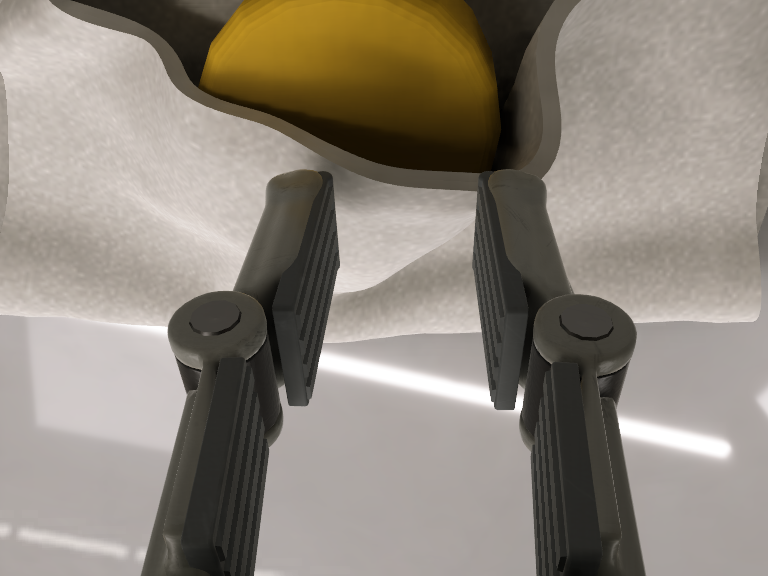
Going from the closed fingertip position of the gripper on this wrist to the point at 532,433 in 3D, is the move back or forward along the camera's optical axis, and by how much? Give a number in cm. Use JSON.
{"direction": "back", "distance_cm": 2.5}

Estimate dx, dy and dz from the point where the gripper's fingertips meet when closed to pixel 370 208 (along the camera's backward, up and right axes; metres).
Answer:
(-0.018, 0.012, -0.007)

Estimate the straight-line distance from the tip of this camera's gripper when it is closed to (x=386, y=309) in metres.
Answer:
0.080

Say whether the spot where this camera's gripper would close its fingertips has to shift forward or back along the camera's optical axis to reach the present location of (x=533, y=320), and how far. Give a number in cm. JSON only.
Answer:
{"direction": "back", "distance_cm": 2.2}

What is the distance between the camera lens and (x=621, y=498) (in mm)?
87

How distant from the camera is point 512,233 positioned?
4.72 inches

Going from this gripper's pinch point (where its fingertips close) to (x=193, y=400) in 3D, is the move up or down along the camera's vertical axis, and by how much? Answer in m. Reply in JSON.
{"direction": "down", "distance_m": 0.023}

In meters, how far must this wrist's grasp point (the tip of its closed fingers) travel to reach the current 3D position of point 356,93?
0.041

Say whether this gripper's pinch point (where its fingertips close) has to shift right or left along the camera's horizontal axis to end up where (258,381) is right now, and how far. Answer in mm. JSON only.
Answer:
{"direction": "left", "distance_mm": 24}

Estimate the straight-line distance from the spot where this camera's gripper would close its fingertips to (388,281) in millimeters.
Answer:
78

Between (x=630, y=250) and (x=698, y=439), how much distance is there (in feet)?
0.376

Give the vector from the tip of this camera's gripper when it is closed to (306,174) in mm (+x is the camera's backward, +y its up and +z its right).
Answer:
(-1, 17, -20)

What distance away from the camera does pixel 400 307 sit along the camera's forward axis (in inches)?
8.43

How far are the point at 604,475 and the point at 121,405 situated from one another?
237mm

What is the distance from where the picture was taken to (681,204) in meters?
0.194

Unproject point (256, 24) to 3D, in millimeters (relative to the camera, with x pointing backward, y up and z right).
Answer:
(-142, 55, -27)

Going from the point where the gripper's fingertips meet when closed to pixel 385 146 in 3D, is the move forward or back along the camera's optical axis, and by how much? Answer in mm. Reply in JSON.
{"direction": "forward", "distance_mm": 22}

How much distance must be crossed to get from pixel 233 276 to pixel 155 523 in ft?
0.399

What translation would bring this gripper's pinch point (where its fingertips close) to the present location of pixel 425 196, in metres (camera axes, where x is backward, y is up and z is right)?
(-0.010, 0.014, 0.005)

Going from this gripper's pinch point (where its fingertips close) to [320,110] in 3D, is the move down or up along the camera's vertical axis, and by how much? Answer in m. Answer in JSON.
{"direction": "up", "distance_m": 0.034}
